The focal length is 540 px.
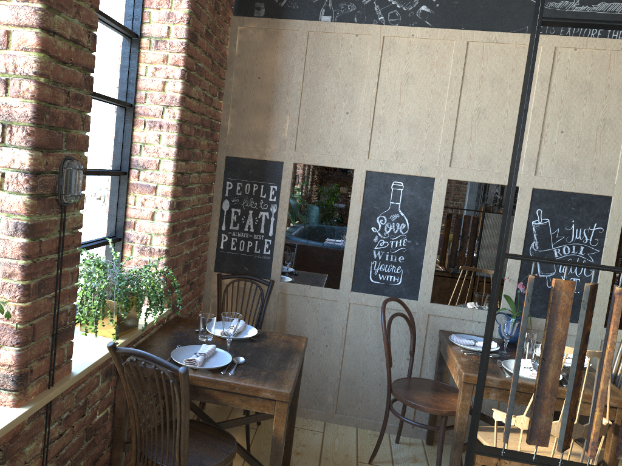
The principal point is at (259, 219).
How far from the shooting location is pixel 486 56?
10.3ft

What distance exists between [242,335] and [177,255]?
0.55 meters

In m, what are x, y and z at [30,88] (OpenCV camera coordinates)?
(-0.64, -0.36, 1.49)

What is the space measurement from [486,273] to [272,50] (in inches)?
74.8

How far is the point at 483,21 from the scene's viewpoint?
10.3 ft

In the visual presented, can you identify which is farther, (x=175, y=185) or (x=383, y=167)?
(x=383, y=167)

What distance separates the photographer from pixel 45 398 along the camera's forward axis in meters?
1.67

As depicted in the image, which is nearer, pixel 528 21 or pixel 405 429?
pixel 528 21

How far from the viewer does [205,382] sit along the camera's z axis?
7.19ft

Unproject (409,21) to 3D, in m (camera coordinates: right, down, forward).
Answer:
(0.90, -1.19, 3.22)

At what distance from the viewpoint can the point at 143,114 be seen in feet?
8.87

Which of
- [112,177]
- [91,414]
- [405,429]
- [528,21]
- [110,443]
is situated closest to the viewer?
[91,414]

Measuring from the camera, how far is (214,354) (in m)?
2.44

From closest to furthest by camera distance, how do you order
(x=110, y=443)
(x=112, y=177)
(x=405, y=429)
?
1. (x=110, y=443)
2. (x=112, y=177)
3. (x=405, y=429)

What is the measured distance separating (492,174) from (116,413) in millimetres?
2446

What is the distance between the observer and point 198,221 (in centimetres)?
322

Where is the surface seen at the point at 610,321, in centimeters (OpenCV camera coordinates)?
(100, 29, 152)

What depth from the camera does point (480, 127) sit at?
10.4 ft

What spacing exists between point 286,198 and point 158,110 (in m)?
1.07

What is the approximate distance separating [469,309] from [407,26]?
5.76ft

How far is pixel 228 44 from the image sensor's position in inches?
133

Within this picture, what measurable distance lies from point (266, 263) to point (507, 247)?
1.47 metres

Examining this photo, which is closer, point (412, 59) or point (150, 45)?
point (150, 45)
